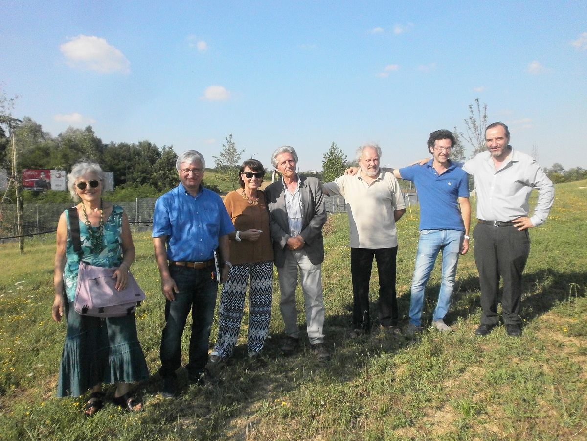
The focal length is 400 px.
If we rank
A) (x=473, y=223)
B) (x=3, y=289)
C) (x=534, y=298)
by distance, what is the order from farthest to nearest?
(x=473, y=223) > (x=3, y=289) > (x=534, y=298)

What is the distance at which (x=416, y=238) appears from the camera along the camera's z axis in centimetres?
1116

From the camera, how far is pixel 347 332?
4496 millimetres

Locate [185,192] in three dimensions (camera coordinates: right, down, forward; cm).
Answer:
(-91, -24, 340)

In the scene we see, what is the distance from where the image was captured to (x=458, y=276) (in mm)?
6488

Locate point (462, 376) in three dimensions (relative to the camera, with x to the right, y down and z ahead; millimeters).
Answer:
(1425, 1305, 3379)

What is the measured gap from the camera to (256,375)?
365cm

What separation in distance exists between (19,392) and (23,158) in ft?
44.9

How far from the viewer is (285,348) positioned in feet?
13.4

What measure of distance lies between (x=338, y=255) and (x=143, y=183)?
162 feet

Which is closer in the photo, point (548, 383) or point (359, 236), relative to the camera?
point (548, 383)

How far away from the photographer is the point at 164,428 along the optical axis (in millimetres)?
2873

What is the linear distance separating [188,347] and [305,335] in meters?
1.27

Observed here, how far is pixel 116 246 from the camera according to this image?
10.3ft

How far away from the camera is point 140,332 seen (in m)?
4.73

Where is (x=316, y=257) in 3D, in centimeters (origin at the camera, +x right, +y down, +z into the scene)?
(23, 37, 402)

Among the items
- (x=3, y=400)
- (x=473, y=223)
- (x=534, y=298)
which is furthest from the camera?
(x=473, y=223)

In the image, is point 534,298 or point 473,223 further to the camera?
point 473,223

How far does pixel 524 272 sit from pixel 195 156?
5641 mm

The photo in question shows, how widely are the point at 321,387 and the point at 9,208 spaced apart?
20.5m

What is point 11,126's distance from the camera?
13.7 m

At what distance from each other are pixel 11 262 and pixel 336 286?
1064 cm

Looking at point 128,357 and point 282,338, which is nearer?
point 128,357
